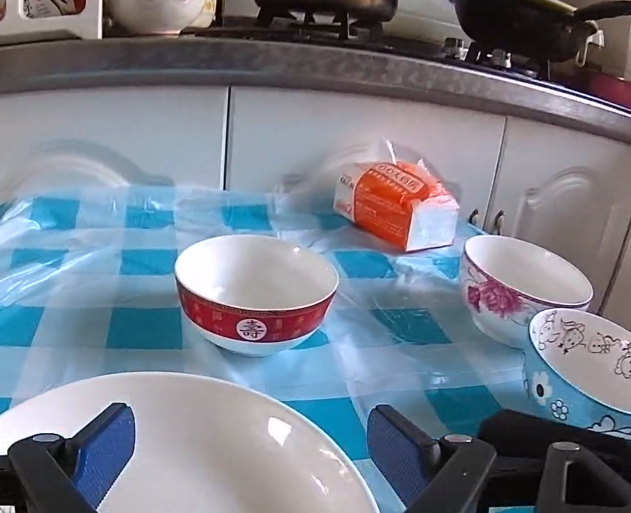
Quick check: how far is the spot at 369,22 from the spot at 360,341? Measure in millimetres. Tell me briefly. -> Roughly 616 mm.
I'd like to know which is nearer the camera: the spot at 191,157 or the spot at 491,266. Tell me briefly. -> That would be the spot at 491,266.
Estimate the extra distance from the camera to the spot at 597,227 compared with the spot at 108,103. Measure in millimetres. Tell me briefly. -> Around 328 mm, I think.
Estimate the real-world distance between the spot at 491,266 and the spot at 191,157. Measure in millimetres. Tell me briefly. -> 347 mm or so.
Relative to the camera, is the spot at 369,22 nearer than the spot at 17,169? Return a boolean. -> false
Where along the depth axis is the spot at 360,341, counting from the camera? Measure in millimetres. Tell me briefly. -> Depth: 374 mm.
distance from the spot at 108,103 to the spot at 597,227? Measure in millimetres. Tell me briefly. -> 829 mm
